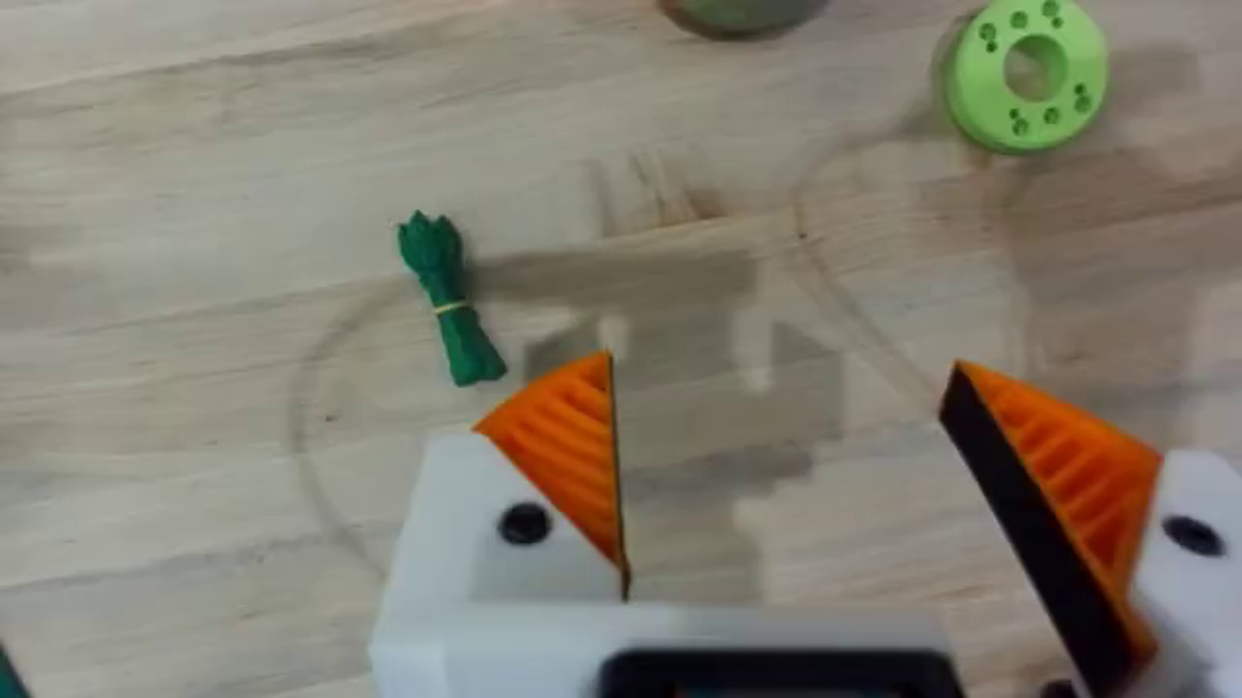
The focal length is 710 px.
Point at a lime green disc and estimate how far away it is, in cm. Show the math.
Position in the image: (1015, 109)
Edge pixels: (944, 76), (1107, 76)
Span in pixels = 1107 − 944 = 163 px
Physical span ≈ 9.1 cm
Depth = focal length × physical span / span in pixels = 710 × 9.1 / 163 = 39.6 cm
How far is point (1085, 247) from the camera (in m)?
0.43
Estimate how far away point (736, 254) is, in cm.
41.9
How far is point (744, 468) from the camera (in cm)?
42.7
